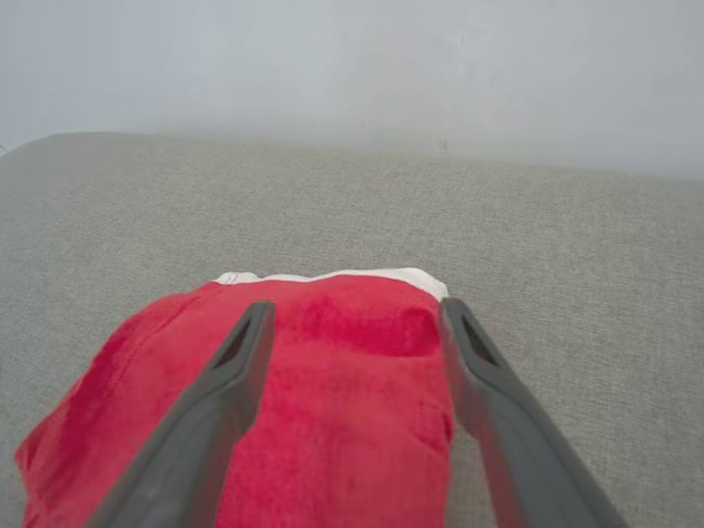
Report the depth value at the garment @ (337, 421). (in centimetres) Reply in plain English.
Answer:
It's about 16.4 centimeters away.
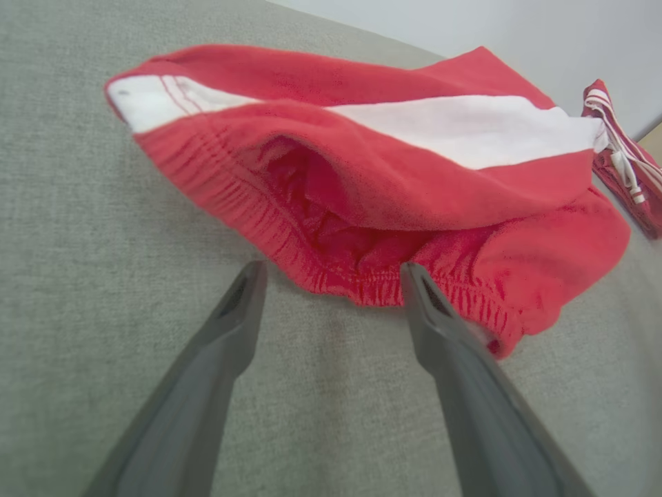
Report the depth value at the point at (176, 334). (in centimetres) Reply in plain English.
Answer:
It's about 11.1 centimeters away.
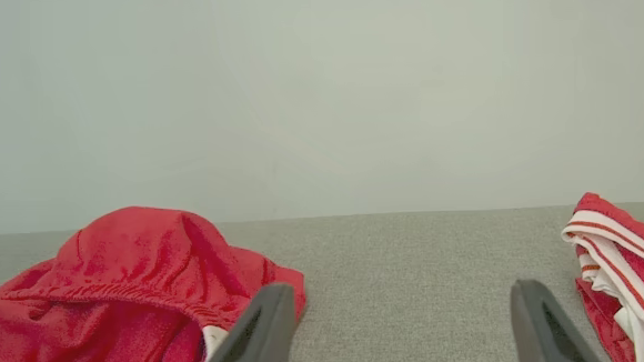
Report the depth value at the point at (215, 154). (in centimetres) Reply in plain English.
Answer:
It's about 72.3 centimeters away.
